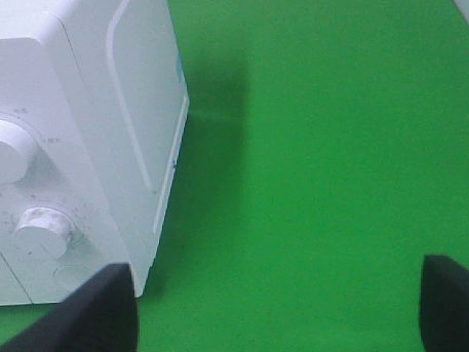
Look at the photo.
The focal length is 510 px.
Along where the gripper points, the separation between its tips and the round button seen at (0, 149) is 18.9 centimeters.
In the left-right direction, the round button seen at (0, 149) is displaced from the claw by 15.6 centimeters left.
